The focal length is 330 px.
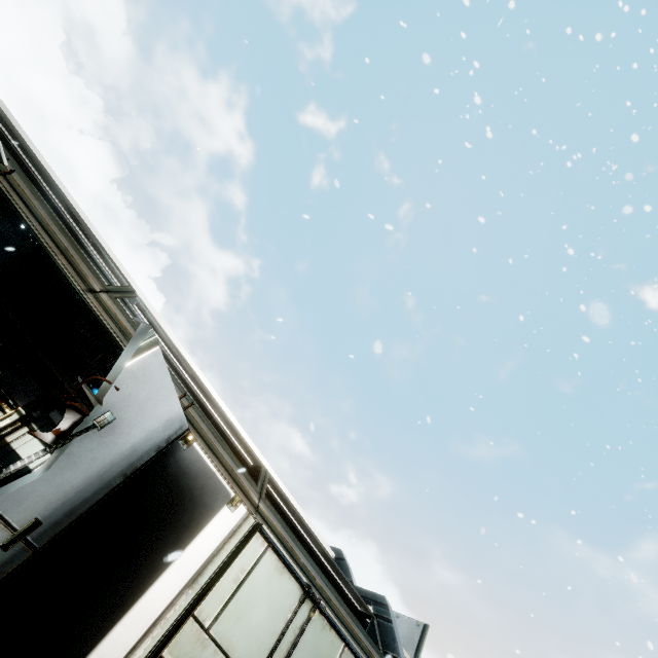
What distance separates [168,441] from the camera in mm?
3781

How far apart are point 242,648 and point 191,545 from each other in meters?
1.21

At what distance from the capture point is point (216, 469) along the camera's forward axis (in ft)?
13.6

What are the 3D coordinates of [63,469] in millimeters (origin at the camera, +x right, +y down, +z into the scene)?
(-2326, 1228, 2879)

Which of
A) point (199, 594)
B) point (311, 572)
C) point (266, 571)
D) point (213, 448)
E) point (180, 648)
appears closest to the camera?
point (180, 648)

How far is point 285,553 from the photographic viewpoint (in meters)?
4.21

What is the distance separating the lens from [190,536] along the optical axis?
375cm

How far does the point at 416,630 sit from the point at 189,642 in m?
13.3

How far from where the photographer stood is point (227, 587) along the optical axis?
369 centimetres

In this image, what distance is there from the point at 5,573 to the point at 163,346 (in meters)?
3.30

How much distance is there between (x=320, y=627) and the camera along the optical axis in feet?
13.8

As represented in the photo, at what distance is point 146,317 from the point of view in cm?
653

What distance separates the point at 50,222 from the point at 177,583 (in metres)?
4.58

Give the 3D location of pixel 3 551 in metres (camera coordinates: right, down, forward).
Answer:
(-2.64, 1.81, 2.67)

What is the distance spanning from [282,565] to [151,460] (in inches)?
83.3

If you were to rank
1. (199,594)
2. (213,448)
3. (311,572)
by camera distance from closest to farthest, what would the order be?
(199,594) → (213,448) → (311,572)

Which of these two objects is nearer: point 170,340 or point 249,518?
point 249,518

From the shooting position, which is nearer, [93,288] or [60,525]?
[60,525]

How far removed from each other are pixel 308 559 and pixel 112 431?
12.0 ft

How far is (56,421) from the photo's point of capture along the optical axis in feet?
31.4

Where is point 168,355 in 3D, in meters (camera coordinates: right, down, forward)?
(-2.75, 0.45, 5.62)

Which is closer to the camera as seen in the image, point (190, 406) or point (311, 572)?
point (190, 406)

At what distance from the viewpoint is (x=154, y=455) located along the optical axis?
12.1ft
